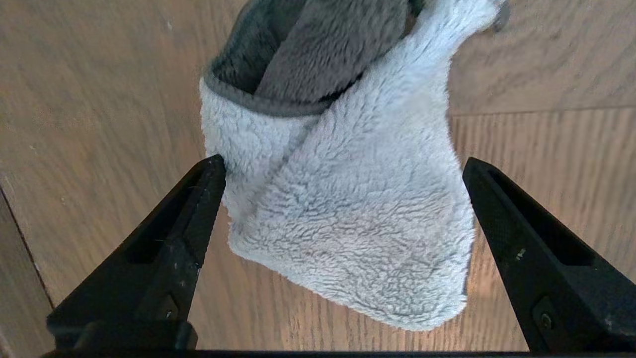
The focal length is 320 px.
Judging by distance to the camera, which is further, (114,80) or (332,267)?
(114,80)

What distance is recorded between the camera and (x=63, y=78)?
15.9 cm

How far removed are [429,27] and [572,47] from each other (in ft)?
0.256

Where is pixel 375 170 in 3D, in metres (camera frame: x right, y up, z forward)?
(0.020, 0.005, 0.110)

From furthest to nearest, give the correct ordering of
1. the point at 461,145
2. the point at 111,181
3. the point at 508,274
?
the point at 111,181 → the point at 461,145 → the point at 508,274

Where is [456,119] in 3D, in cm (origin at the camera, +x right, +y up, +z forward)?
(6.4, 3.0, 14.8)

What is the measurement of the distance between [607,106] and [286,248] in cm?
14.8

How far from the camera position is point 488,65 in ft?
0.454

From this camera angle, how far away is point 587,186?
0.151 metres

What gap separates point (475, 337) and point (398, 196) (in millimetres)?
134

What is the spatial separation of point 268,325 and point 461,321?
0.118 metres

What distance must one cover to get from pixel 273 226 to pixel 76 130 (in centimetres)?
12.8

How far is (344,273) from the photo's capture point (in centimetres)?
13.2

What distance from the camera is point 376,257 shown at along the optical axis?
12.9 centimetres

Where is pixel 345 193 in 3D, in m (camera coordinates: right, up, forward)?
(0.010, -0.003, 0.112)

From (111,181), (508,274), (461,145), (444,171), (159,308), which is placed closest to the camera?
(159,308)

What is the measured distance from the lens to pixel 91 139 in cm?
17.0

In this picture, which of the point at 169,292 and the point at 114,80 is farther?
the point at 114,80

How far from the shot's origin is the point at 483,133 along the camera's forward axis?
14.8 cm

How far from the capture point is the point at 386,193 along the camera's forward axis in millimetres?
115

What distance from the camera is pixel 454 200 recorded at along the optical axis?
12.4 centimetres

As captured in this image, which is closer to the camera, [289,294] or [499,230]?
[499,230]
